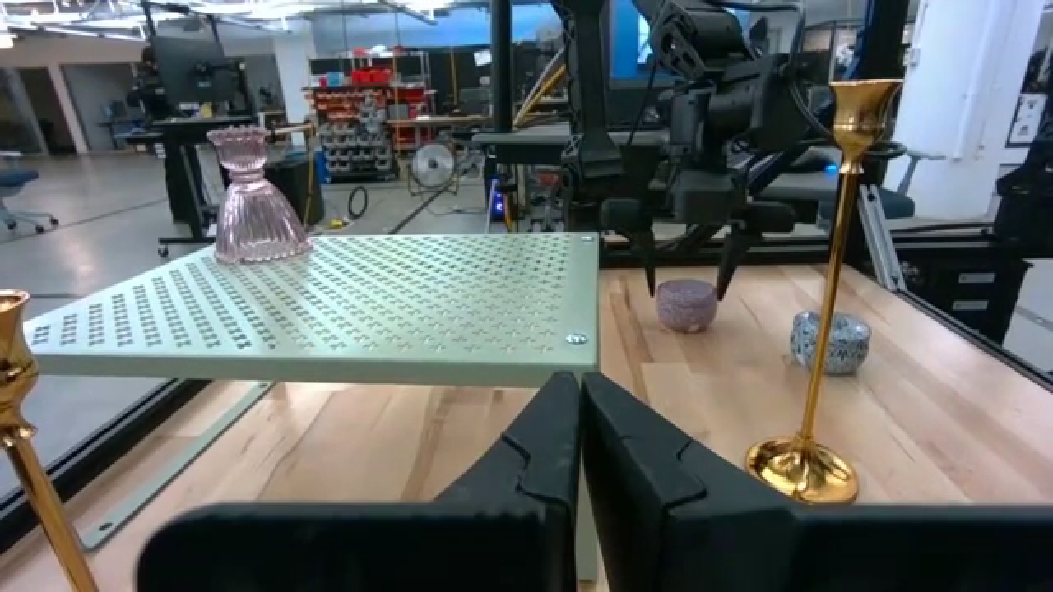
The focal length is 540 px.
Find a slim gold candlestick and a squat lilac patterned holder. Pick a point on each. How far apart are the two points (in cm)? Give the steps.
Slim gold candlestick: at (792, 462), depth ≈ 33.3 cm
Squat lilac patterned holder: at (685, 296), depth ≈ 55.4 cm
Difference in the image plane ≈ 10.7 cm
Depth difference = 55.4 − 33.3 = 22.1 cm
Total distance = √(difference in the image plane² + depth difference²) = √(10.7² + 22.1²) = 24.6 cm
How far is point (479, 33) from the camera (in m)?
4.092
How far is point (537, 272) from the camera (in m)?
0.290
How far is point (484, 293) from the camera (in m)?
0.267
